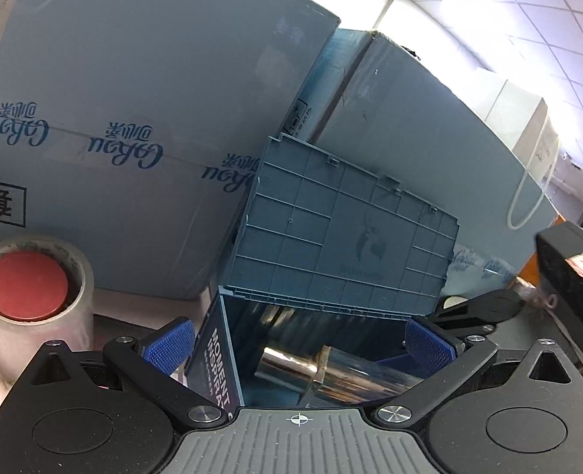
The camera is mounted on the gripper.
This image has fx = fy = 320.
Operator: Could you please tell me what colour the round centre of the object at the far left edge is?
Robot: The round centre is red.
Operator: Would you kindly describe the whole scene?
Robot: A dark gripper reaches towards an open container with a gridded lid, and a shiny cylindrical item lies inside. Large cartons with printed lettering stand behind it, and a round whitish object sits at the left. A black device is visible on the right, and part of a tiled ceiling shows at the top.
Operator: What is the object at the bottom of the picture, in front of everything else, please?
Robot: A dark gripper with blue pads
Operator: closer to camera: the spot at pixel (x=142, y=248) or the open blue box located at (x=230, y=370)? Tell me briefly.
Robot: The open blue box located at (x=230, y=370) is closer.
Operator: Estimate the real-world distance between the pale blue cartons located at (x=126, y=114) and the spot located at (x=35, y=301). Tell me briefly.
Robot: Roughly 0.131 m.
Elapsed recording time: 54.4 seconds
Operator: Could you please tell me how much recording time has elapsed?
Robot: The elapsed recording time is 54.4 seconds.
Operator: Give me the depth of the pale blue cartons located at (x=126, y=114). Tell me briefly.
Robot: It's roughly 0.180 m from the lens.
